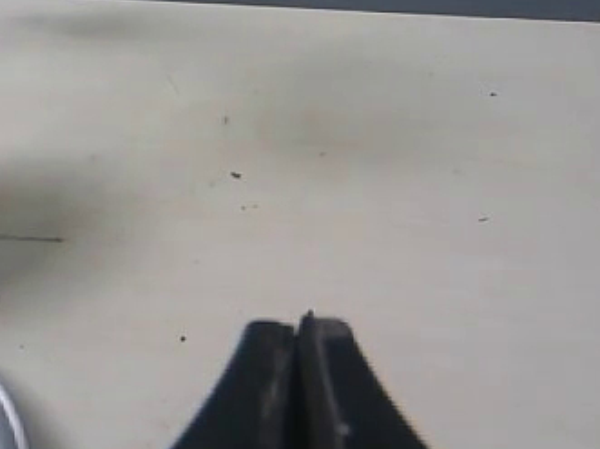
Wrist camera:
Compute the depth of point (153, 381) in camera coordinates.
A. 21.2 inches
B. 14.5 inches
B

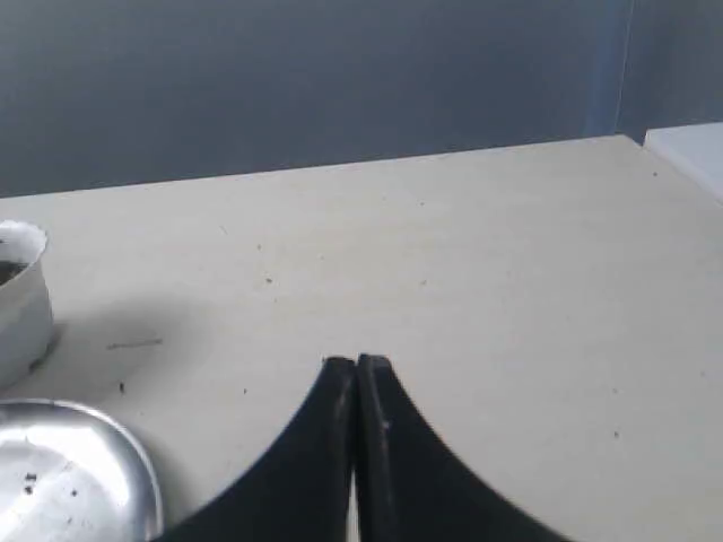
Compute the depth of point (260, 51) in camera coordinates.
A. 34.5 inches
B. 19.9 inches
A

